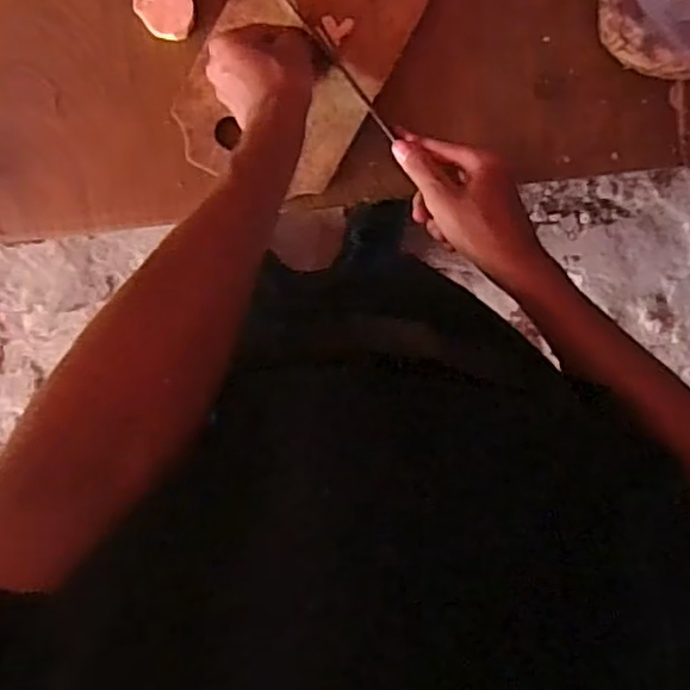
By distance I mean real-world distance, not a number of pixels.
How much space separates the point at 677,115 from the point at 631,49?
0.319 feet

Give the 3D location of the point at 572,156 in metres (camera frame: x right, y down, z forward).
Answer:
(0.199, -0.164, 0.615)

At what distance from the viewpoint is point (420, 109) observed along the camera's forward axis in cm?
60.6

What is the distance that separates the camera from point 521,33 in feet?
1.94

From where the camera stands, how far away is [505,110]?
1.980 feet

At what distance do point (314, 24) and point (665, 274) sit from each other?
3.509ft

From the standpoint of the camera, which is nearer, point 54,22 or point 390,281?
point 54,22

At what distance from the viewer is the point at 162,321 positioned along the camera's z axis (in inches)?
13.57

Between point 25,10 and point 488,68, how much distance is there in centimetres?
37.1

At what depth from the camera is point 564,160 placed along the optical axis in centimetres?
61.6

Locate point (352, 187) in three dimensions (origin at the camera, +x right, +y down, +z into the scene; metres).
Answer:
(0.006, -0.134, 0.613)

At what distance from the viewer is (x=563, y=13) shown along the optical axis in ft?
1.91

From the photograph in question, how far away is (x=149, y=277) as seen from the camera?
0.35 metres

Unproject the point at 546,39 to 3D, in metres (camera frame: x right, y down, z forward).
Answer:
(0.171, -0.260, 0.589)

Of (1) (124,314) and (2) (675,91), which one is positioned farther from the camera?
(2) (675,91)

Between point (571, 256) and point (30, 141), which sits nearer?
point (30, 141)

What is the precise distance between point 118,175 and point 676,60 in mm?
456

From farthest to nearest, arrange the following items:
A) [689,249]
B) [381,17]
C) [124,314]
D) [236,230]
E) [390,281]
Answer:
[689,249], [390,281], [381,17], [236,230], [124,314]

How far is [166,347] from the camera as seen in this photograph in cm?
34.0

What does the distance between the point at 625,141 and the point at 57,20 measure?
0.48 metres

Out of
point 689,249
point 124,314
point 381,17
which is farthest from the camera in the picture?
point 689,249

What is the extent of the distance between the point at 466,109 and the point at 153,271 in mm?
359

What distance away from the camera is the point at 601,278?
56.85 inches
